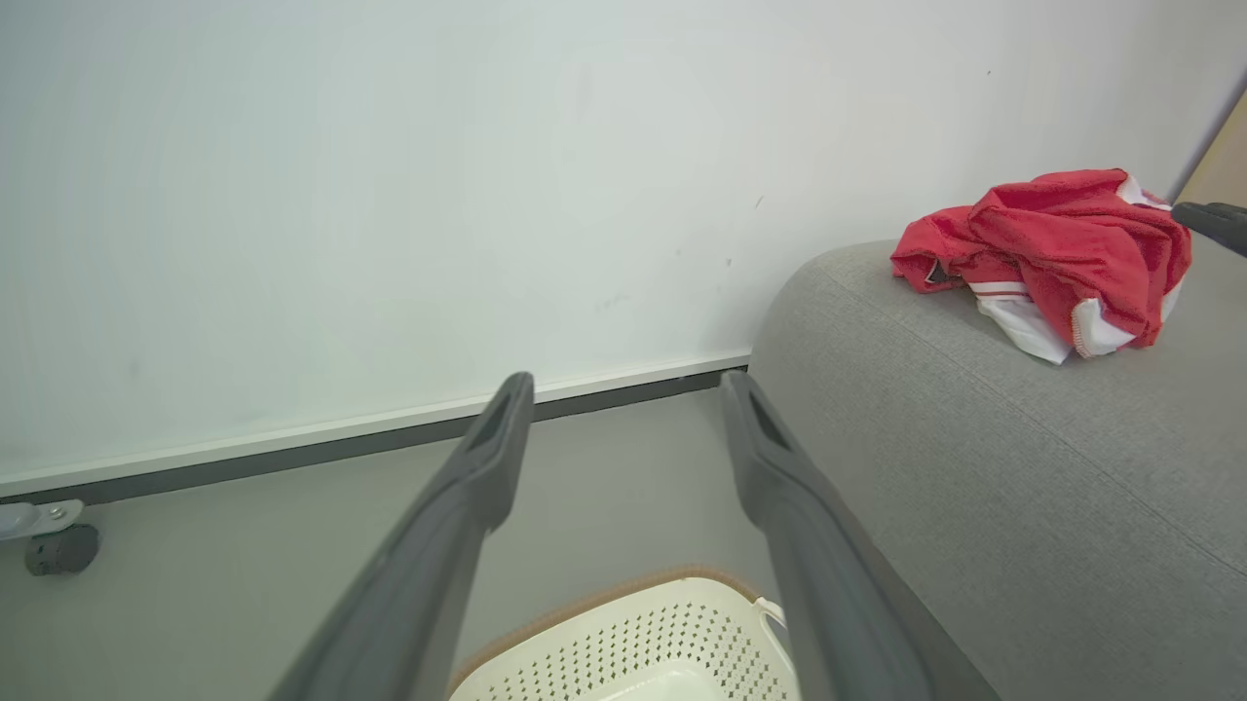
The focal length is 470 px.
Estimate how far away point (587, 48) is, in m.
0.480
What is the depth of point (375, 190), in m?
0.479
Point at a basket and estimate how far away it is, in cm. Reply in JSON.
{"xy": [632, 642], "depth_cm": 43.3}
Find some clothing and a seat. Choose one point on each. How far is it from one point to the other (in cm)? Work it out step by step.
Clothing: pixel (1051, 254), depth ~ 37.7 cm
Seat: pixel (975, 466), depth ~ 39.9 cm
Gap in the image plane ~ 18.8 cm
Depth gap = 39.9 - 37.7 = 2.2 cm
Distance = sqrt(gap in the image plane**2 + depth gap**2) = sqrt(18.8**2 + 2.2**2) = 18.9 cm
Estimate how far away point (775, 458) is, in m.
0.089
